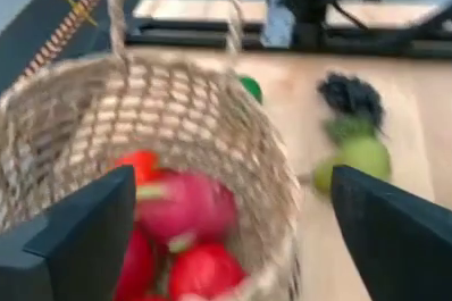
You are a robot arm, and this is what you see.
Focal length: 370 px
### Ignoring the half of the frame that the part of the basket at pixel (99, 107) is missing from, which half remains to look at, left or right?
left

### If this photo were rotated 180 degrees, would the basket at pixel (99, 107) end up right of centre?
yes

